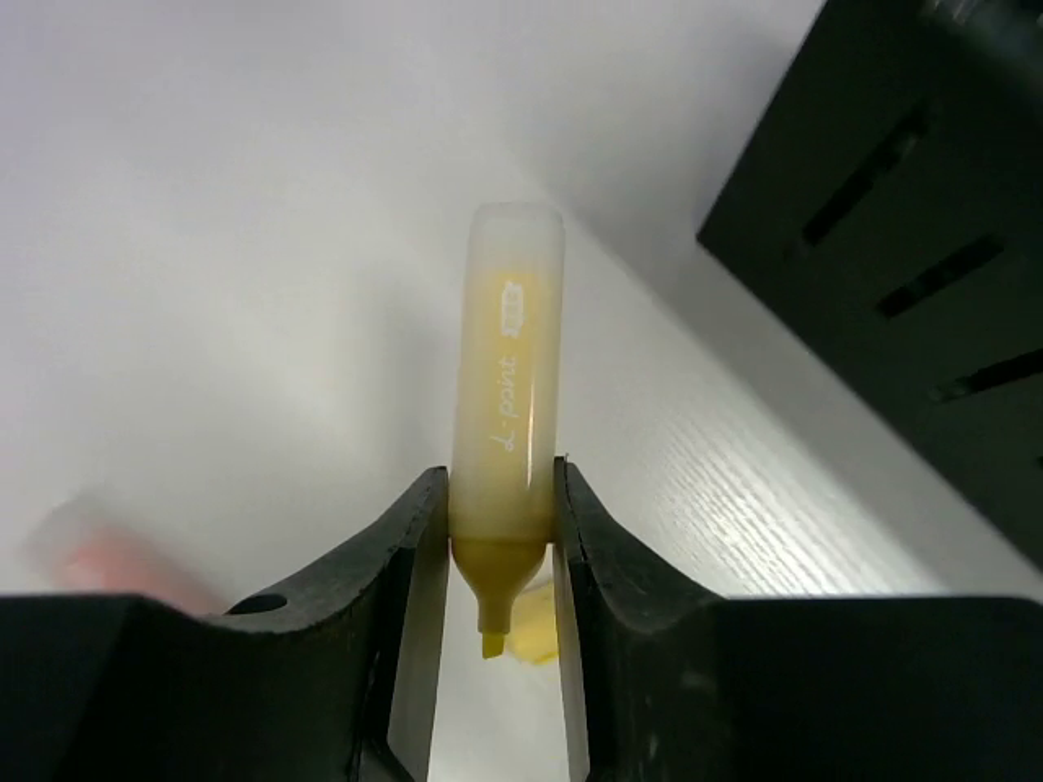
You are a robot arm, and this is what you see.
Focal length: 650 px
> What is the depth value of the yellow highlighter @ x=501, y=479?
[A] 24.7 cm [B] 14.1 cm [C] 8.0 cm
B
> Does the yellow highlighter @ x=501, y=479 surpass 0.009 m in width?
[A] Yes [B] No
A
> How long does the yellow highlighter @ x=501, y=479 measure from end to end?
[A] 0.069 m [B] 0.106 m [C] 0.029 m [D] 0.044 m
B
